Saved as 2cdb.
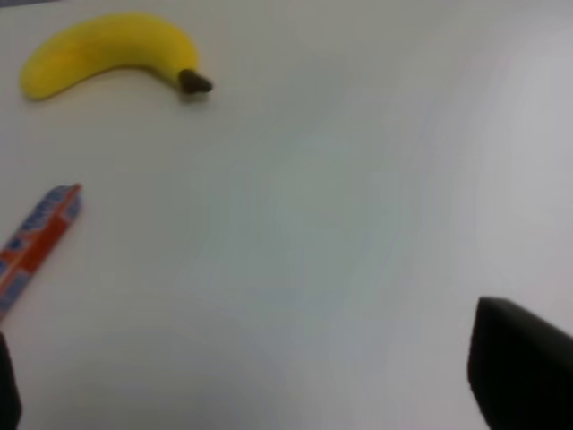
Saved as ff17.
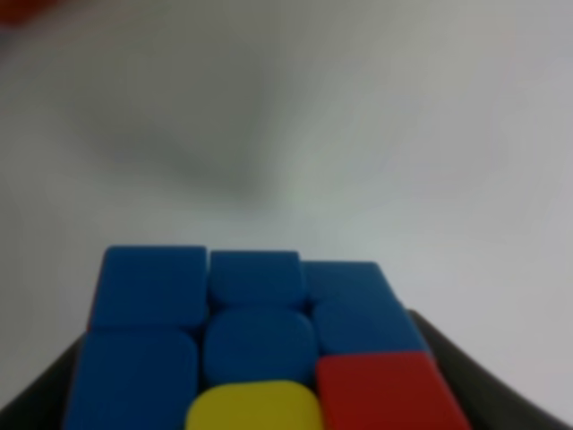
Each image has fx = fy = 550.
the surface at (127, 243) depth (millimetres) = 210
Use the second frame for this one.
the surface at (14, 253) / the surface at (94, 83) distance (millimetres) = 71
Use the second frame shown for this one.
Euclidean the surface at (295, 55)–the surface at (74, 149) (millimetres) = 86
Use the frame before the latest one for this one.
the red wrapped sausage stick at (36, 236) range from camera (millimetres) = 417
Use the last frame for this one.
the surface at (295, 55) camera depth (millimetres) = 194
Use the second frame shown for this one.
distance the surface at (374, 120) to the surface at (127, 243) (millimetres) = 103
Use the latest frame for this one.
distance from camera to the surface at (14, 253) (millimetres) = 208
